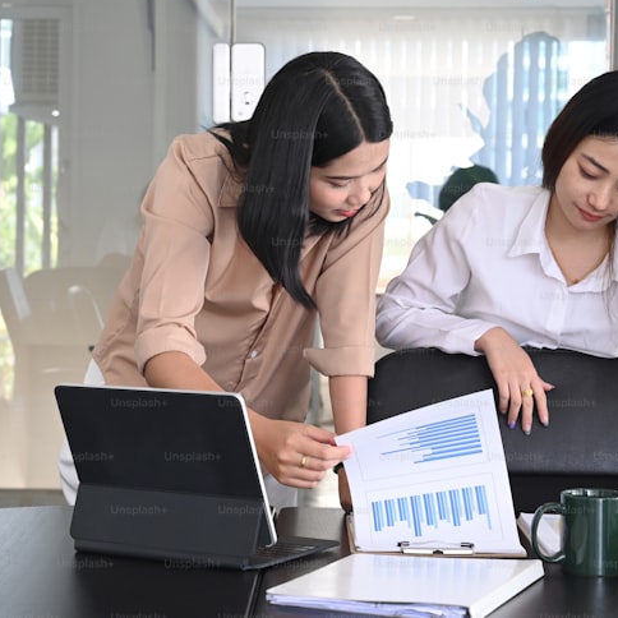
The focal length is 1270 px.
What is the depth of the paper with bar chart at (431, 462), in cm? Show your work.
Opposite edges: (472, 392), (505, 556)
True span ≈ 23.4 cm
Span in pixels = sqrt((505 - 472)^2 + (556 - 392)^2) = 167 px
Depth = focal length * true span / span in pixels = 1270 * 23.4 / 167 = 178.0 cm
